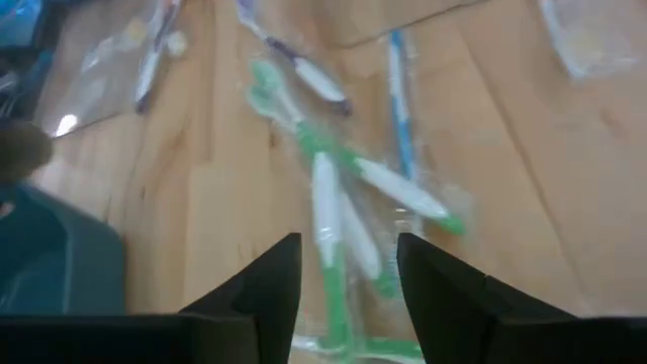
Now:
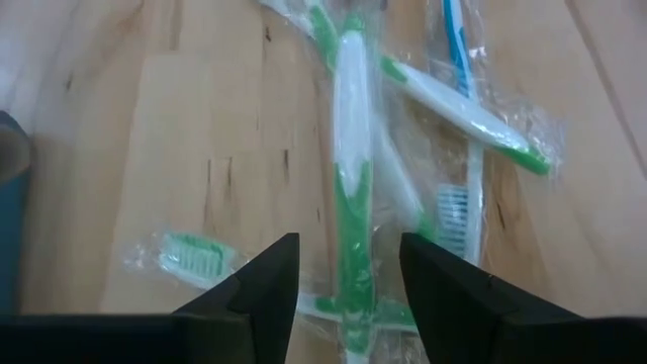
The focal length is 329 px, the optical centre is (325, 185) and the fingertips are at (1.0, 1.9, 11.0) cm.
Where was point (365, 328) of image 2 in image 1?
[346, 357]
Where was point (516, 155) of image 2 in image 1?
[441, 222]
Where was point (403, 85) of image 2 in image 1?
[362, 175]
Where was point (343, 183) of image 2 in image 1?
[324, 258]
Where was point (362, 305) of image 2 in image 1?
[343, 341]
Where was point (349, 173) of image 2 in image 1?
[327, 251]
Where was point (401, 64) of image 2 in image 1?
[360, 159]
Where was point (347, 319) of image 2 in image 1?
[333, 351]
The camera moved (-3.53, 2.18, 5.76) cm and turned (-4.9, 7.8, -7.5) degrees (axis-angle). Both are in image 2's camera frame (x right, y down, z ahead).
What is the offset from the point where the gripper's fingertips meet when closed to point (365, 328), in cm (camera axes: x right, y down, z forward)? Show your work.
In image 1: (346, 357)
Lens distortion: small
Corrected for the turn = (346, 357) rotated by (4.9, -7.8, 7.5) degrees = (281, 322)
Disparity in x = 281 - 365 = -84 px
Pixels from centre = 281 - 325 = -44 px
Depth = (focal length * move right - pixels from centre * move ahead) / disparity = (329 * (-3.53) - (-44) * 5.76) / (-84) = (-1161.37 - (-253.44)) / (-84) = -907.93 / (-84) = 10.8 cm
Right of the camera = (x - centre x) * depth / focal length = (365 - 325) * 10.8 / 329 = 1.3 cm
Down from the camera = (y - centre y) * depth / focal length = (328 - 185) * 10.8 / 329 = 4.7 cm
Offset = (right, down, depth) - fingertips = (1.3, 4.7, 10.8) - (1.0, 1.9, 11.0) = (0.3, 2.8, -0.2) cm
Between the fingers? no
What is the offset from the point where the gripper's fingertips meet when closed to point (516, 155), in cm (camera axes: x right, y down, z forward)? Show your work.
In image 1: (441, 222)
Lens distortion: small
Corrected for the turn = (441, 222) rotated by (4.9, -7.8, 7.5) degrees = (388, 204)
Disparity in x = 388 - 516 = -128 px
Pixels from centre = 388 - 325 = 63 px
Depth = (focal length * move right - pixels from centre * move ahead) / disparity = (329 * (-3.53) - 63 * 5.76) / (-128) = (-1161.37 - 362.88) / (-128) = -1524.25 / (-128) = 11.9 cm
Right of the camera = (x - centre x) * depth / focal length = (516 - 325) * 11.9 / 329 = 6.9 cm
Down from the camera = (y - centre y) * depth / focal length = (155 - 185) * 11.9 / 329 = -1.1 cm
Offset = (right, down, depth) - fingertips = (6.9, -1.1, 11.9) - (1.0, 1.9, 11.0) = (5.9, -3.0, 0.9) cm
Between the fingers? no
